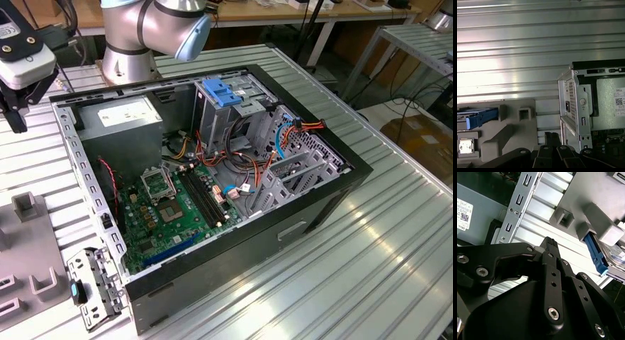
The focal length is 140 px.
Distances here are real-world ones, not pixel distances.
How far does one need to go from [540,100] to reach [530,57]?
0.115 metres

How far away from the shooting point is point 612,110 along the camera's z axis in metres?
0.202

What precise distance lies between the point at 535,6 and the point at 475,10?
0.163 m

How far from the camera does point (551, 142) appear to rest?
5.29 inches

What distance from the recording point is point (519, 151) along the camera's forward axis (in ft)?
0.339

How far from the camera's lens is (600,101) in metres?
0.203

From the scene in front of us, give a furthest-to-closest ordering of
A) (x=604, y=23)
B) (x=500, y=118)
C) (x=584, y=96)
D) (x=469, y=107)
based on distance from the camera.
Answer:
(x=604, y=23), (x=469, y=107), (x=500, y=118), (x=584, y=96)

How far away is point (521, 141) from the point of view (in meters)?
0.347

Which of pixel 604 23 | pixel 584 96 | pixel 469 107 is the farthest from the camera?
pixel 604 23

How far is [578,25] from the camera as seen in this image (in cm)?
37.3

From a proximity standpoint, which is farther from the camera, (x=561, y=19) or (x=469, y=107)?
(x=561, y=19)

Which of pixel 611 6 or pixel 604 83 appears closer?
pixel 604 83

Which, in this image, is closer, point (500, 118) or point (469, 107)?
point (500, 118)

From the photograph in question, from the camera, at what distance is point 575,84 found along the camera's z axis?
191 millimetres

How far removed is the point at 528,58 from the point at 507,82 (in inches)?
3.31

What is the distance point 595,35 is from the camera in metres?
0.371

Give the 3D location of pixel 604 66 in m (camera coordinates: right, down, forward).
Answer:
(0.091, -0.025, 0.196)

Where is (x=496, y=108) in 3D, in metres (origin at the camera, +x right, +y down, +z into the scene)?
(-0.101, 0.057, 0.315)

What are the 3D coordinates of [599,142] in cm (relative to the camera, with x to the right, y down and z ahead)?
(14.2, 14.4, 33.2)

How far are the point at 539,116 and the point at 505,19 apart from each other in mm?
274

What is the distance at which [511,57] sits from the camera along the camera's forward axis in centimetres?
36.7

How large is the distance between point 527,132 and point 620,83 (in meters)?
0.244

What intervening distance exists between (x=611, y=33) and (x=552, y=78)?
0.204m
